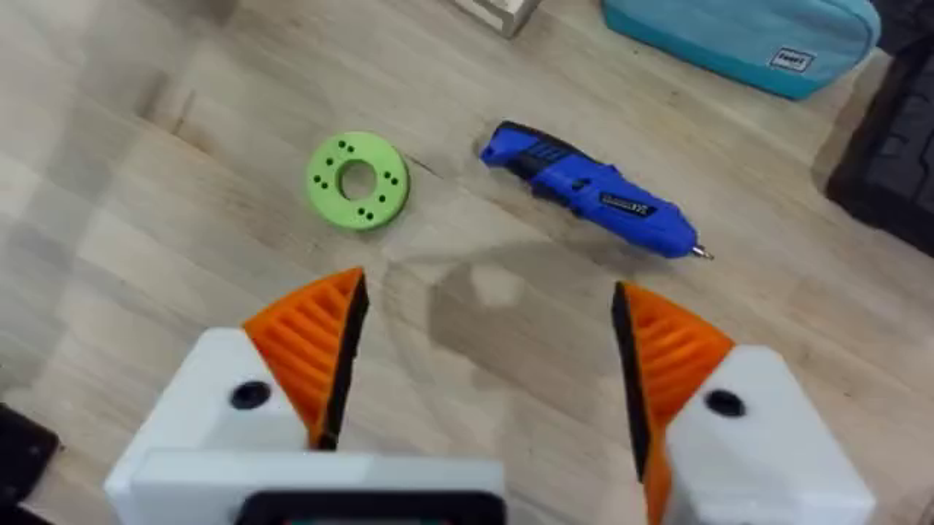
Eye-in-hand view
please estimate depth for the teal pouch
(Unit: inches) Round it. Format: JSON
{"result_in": 18}

Confirm or deny: the blue screwdriver is wider than 1 inch. Format: JSON
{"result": true}

How far is the blue screwdriver from me, looking through this camera (inches)? Round it. Format: JSON
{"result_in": 18}

The blue screwdriver length (inches)? Round it. Format: JSON
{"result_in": 8}

